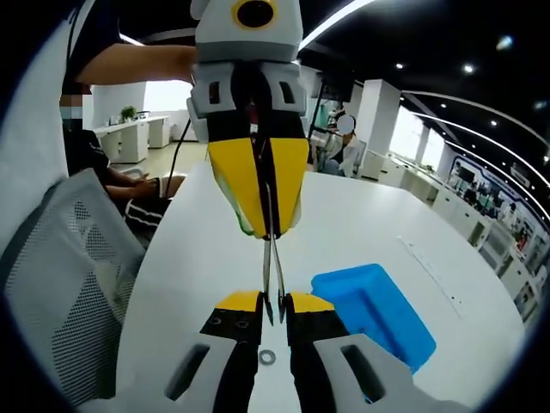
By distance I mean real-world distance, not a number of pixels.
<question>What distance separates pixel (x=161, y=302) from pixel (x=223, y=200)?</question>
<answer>Around 28.4 cm.</answer>
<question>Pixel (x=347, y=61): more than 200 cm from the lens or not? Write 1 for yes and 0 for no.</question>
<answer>1</answer>
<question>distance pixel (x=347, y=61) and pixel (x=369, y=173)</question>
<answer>Around 271.6 cm.</answer>
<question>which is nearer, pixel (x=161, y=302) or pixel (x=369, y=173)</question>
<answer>Pixel (x=161, y=302).</answer>
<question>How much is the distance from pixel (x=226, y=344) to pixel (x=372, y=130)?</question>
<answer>Around 446.1 cm.</answer>
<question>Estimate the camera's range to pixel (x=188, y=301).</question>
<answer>Around 18.7 cm.</answer>
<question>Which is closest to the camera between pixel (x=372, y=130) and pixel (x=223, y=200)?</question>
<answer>Pixel (x=223, y=200).</answer>
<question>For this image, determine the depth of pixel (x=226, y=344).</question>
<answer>Around 5.0 cm.</answer>
